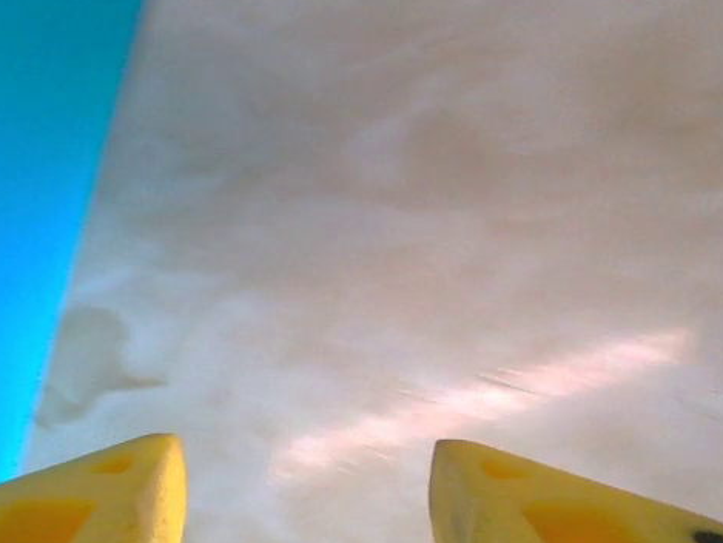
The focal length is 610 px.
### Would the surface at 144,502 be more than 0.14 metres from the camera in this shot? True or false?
false

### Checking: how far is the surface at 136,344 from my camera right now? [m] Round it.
0.15 metres

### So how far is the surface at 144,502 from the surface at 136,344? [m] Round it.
0.08 metres

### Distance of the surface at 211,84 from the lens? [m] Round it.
0.13 metres

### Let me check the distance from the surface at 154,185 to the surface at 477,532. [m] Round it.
0.10 metres

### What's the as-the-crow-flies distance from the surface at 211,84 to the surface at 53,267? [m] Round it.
0.06 metres

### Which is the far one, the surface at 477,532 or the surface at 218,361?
the surface at 218,361

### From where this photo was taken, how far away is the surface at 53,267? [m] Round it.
0.14 metres

